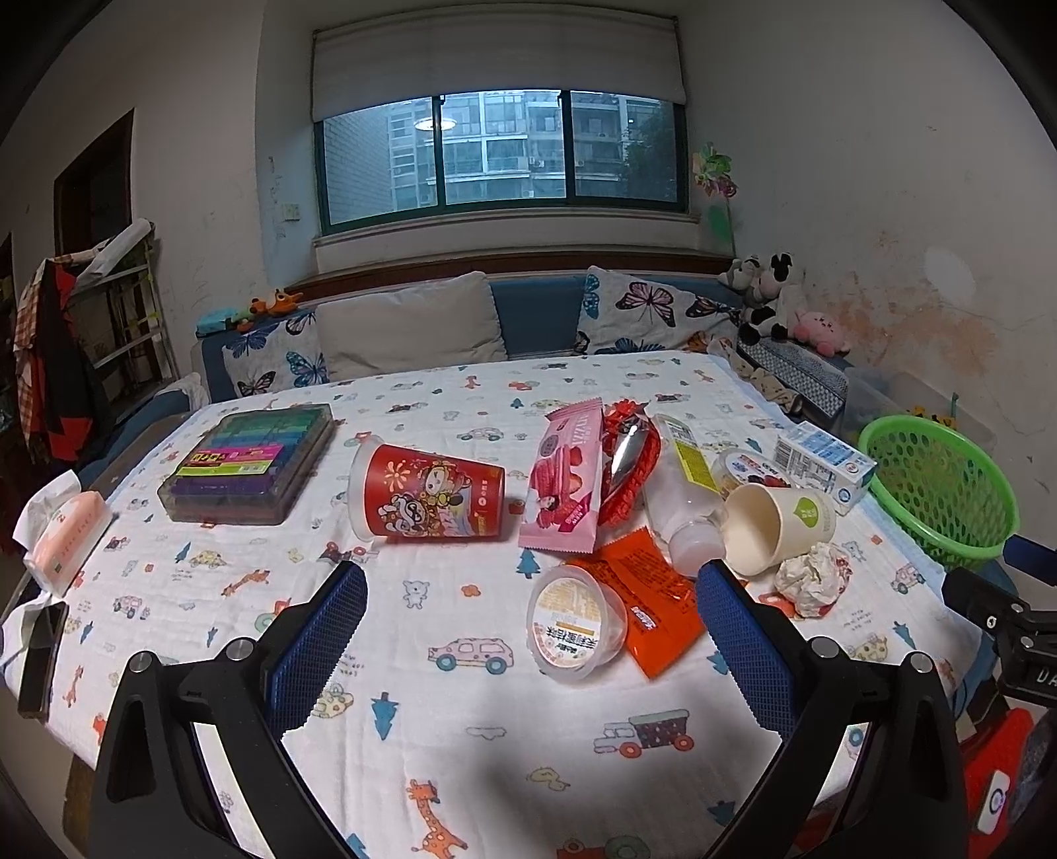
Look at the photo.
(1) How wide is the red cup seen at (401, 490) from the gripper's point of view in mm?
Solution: 67
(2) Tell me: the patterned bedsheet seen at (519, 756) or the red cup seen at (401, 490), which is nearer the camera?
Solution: patterned bedsheet
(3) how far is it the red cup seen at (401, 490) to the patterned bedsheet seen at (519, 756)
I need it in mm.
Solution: 202
